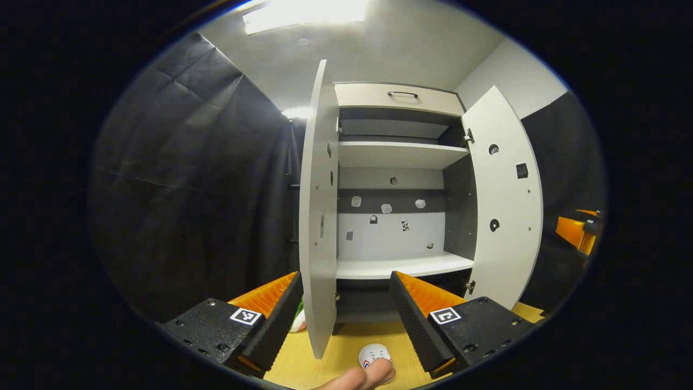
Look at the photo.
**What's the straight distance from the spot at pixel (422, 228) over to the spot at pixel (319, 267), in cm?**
58.0

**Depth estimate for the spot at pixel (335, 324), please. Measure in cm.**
39.7

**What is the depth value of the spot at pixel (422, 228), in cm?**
69.6

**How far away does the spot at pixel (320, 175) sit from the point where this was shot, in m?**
0.280

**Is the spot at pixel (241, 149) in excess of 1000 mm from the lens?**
Nope

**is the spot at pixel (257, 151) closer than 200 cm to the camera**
Yep

